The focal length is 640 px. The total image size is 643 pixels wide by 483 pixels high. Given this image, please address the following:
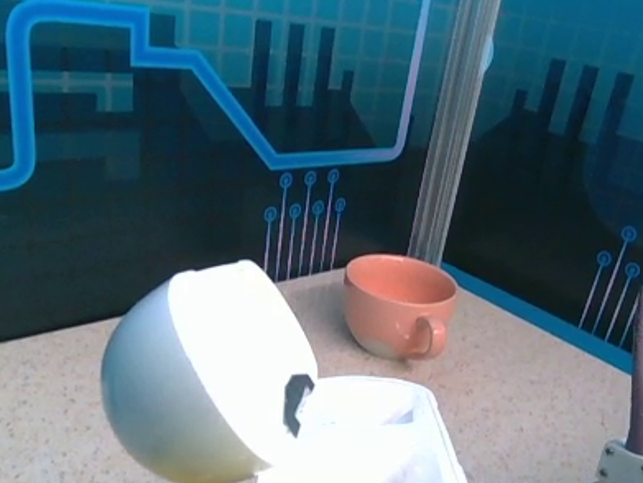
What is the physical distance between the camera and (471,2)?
82.2 cm

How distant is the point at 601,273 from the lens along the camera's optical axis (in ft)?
2.505

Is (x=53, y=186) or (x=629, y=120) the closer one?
(x=53, y=186)

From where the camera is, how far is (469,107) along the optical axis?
2.827 ft

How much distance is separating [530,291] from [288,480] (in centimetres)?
83.2

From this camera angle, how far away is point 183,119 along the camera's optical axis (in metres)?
0.640

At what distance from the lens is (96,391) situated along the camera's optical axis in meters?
0.536

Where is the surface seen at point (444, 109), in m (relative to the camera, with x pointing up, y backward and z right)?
(0.178, -0.874, 0.167)

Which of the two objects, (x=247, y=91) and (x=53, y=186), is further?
(x=247, y=91)

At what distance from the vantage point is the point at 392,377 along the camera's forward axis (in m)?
0.616

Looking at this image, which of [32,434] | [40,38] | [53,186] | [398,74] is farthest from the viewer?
[398,74]

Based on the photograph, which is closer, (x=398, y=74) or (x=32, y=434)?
(x=32, y=434)

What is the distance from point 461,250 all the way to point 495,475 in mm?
468

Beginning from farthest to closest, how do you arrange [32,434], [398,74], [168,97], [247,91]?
[398,74] → [247,91] → [168,97] → [32,434]

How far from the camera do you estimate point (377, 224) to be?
2.905ft

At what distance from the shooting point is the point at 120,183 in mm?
620

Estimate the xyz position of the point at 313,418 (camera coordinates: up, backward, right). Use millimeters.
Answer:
(-21, -76, -1)

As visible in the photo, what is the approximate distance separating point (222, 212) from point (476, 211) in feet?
1.223

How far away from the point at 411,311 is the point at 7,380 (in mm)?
355

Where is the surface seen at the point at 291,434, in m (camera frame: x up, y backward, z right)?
(-0.021, -0.067, -0.003)

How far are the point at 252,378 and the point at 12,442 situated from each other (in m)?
0.479

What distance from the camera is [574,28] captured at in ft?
2.467

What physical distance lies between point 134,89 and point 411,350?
0.355m
